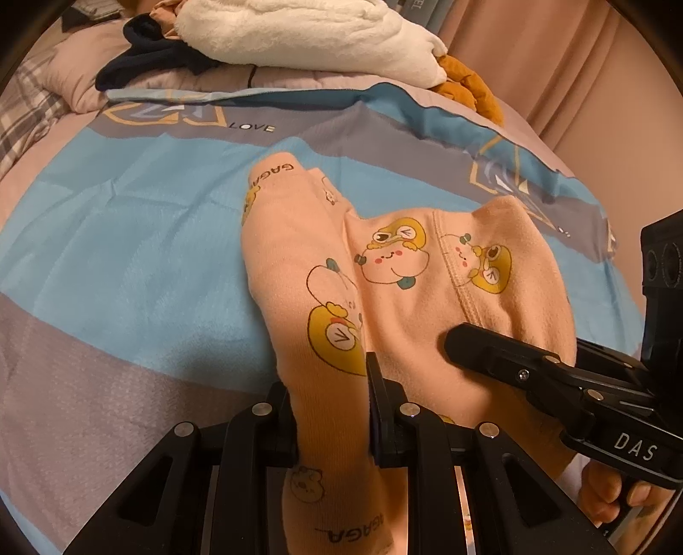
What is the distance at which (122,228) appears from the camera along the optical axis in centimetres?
14.7

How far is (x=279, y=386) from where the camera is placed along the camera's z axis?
0.084 meters

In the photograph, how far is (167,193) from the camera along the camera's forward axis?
17.7 cm

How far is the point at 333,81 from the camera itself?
31.5 cm

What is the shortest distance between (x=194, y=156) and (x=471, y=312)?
0.275m

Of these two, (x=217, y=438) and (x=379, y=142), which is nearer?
(x=217, y=438)

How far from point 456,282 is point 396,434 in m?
0.081

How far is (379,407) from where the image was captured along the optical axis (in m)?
0.077

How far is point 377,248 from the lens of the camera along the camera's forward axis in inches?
5.40

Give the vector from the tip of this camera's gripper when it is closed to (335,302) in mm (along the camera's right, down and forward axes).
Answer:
(-2, -31, -40)

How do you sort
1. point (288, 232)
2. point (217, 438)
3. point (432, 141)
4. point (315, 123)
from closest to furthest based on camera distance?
1. point (217, 438)
2. point (288, 232)
3. point (315, 123)
4. point (432, 141)

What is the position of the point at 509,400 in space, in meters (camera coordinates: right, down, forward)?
(0.078, 0.050, 0.097)

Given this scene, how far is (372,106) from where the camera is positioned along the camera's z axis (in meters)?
0.330

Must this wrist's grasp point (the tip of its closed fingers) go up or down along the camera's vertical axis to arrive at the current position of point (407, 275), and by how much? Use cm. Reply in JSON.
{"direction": "up", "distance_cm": 4.3}

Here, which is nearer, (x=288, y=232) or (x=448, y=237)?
(x=288, y=232)

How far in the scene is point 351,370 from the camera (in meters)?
0.080

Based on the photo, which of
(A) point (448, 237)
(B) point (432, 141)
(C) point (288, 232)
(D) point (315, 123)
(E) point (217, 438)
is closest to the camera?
(E) point (217, 438)

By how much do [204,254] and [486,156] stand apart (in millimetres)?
477

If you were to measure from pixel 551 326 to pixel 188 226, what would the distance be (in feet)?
0.748

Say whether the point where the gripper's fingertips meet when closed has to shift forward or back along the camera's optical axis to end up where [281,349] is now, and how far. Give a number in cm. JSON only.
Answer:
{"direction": "back", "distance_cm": 5.0}

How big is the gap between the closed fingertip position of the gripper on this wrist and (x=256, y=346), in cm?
4.6

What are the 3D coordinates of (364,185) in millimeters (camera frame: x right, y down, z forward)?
(23, -106, 244)

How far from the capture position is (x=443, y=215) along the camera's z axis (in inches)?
5.41

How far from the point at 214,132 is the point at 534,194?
58.1 cm

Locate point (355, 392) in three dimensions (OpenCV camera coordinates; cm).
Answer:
(0.4, 3.1, 7.7)

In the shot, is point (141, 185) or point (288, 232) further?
point (141, 185)
